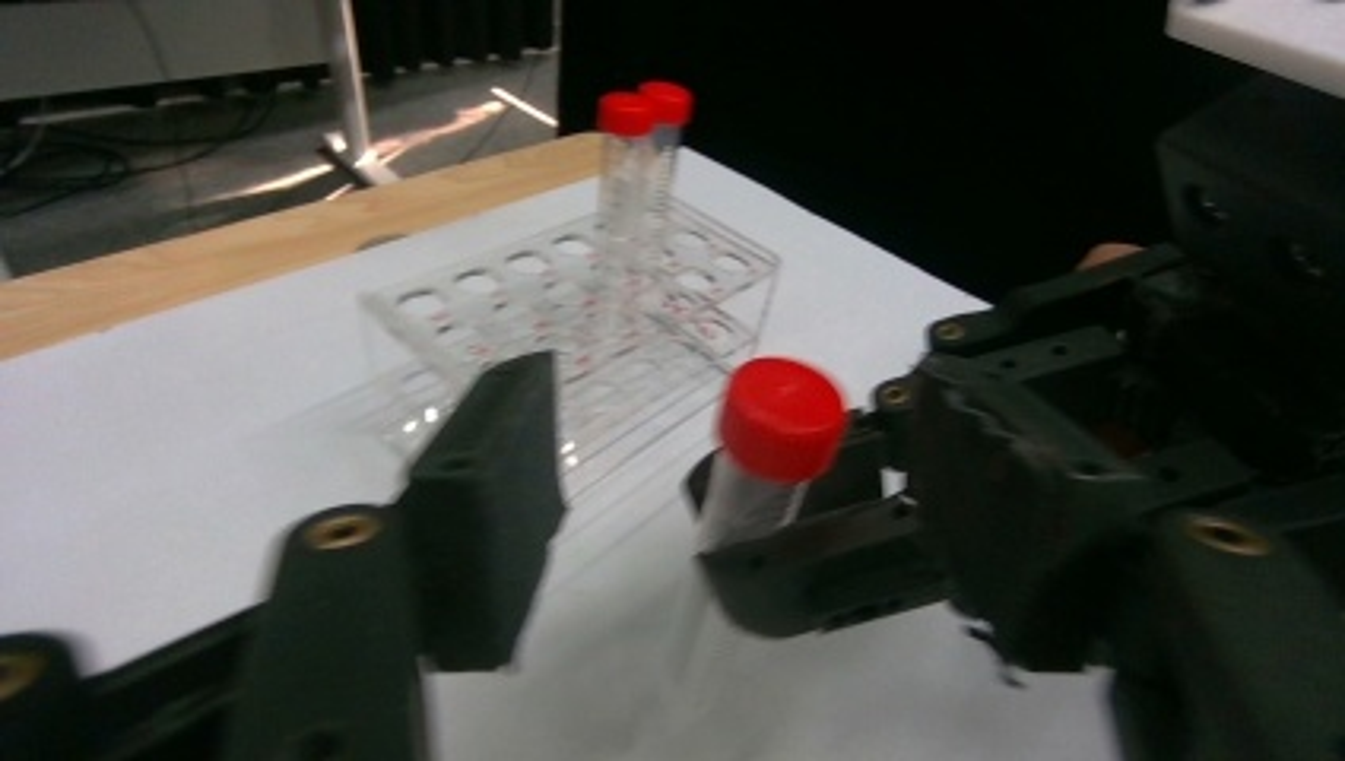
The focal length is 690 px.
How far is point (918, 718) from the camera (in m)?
0.233
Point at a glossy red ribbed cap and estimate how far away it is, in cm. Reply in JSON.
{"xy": [781, 413], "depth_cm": 11.0}
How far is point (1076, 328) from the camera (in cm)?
15.3
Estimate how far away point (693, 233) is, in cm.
31.2
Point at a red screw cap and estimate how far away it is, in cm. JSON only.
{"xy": [670, 96], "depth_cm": 28.2}
